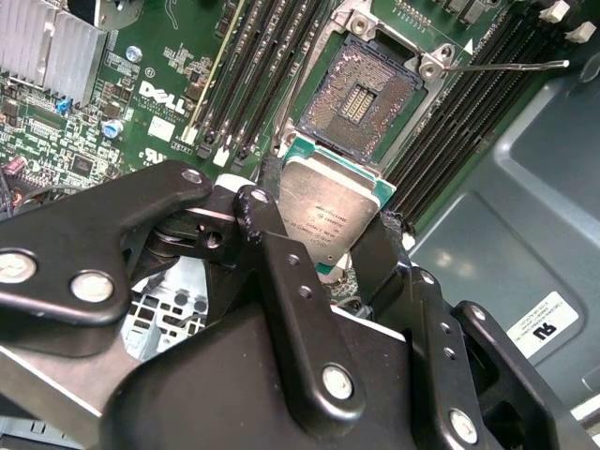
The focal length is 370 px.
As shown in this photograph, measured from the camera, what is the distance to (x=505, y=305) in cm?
18.3

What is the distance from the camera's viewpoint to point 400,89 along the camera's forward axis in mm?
211

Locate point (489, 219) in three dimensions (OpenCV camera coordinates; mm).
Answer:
(111, -2, 215)

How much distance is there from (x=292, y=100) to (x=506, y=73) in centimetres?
12.3

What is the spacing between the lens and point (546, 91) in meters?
0.22

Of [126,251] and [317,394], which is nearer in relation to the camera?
[317,394]

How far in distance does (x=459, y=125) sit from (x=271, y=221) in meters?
0.17

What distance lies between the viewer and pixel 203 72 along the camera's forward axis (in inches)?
8.03

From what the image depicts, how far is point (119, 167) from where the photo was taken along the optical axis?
9.10 inches

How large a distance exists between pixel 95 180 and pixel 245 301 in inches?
7.48

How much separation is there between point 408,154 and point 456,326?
0.15 metres

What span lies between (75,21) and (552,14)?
0.766 ft

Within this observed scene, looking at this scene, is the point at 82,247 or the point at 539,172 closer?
the point at 82,247

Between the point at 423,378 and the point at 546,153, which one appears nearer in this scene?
the point at 423,378

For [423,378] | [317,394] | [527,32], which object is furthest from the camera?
[527,32]

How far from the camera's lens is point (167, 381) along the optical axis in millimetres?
55

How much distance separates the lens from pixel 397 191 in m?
0.25

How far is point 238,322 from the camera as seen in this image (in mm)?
72

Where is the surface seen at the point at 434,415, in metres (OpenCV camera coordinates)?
(0.025, 0.035, 0.067)

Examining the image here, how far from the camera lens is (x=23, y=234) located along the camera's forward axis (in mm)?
63

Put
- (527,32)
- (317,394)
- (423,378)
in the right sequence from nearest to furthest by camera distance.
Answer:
(317,394) → (423,378) → (527,32)

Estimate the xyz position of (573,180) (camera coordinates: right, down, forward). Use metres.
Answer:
(0.135, -0.021, 0.181)
